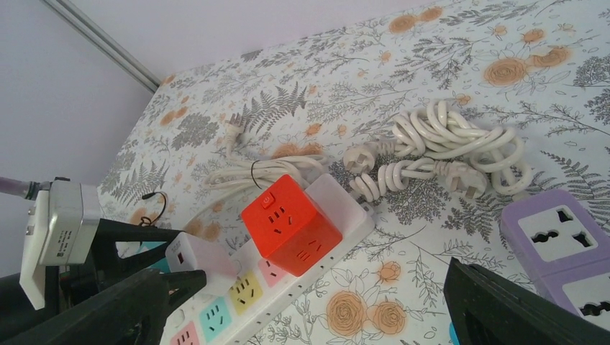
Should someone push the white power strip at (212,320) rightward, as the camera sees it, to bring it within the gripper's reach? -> yes
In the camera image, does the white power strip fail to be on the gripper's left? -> no
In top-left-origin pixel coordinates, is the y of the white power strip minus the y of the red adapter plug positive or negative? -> positive
